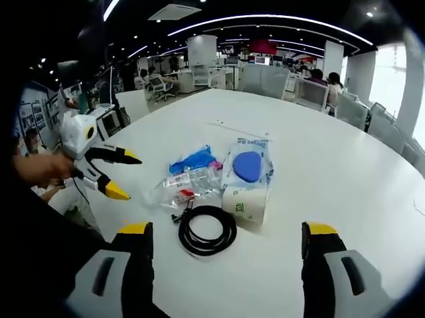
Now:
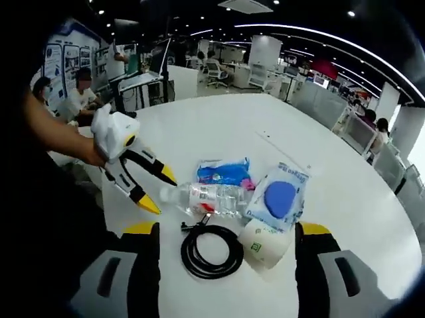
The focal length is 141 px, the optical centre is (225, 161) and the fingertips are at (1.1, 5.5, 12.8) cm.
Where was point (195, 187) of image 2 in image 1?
[170, 179]
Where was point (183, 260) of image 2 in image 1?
[184, 246]
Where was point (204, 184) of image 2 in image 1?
[177, 175]
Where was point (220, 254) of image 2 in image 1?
[215, 229]
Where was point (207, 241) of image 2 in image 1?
[199, 223]
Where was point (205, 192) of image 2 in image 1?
[180, 180]
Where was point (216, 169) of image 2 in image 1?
[184, 162]
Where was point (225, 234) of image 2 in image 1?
[212, 211]
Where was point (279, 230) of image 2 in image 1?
[255, 188]
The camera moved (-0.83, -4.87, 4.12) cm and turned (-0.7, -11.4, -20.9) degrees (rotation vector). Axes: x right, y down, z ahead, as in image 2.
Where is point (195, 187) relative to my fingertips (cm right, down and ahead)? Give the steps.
Match in image 1: (170, 179)
Lens distortion: small
Without the rotation = (170, 179) rotated by (0.7, 11.4, 20.9) degrees = (198, 162)
Shift in y = 162 - 187 = -25 px
Pixels from centre = 162 - 161 = 1 px
Depth = (focal length * move down - pixels from centre * move ahead) / shift = (141 * (-4.87) - 1 * 4.12) / (-25) = (-686.67 - 4.12) / (-25) = -690.79 / (-25) = 27.6 cm
Right of the camera: about -6.0 cm
Down from the camera: about 5.2 cm
Offset = (right, down, depth) - fingertips = (-6.0, 5.2, 27.6) - (1.1, 5.5, 12.8) = (-7.1, -0.3, 14.8) cm
Would the fingertips close on that exact spot? no
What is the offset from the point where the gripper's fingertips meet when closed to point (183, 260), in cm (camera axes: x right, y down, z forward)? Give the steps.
Match in image 1: (184, 246)
Lens distortion: too large to triangulate
Depth: about 19.7 cm
Right of the camera: about -7.5 cm
Down from the camera: about 17.8 cm
Offset = (right, down, depth) - fingertips = (-7.5, 17.8, 19.7) - (1.1, 5.5, 12.8) = (-8.6, 12.3, 6.9) cm
Would the fingertips close on that exact spot? no
